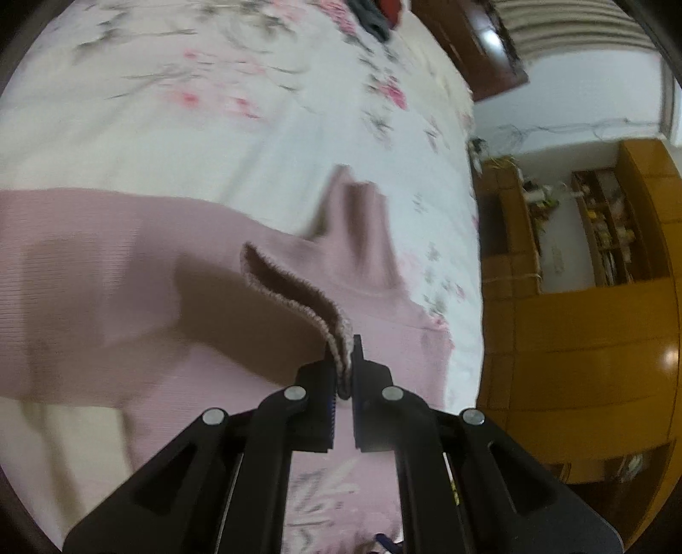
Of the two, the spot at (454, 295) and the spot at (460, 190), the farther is the spot at (460, 190).
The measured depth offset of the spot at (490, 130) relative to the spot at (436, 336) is 1089 mm.
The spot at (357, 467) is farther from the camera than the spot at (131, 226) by 139 mm.
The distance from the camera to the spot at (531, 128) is 1409 mm.
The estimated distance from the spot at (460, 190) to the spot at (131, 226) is 892 mm.
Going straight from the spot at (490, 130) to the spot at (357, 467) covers 2239 mm.
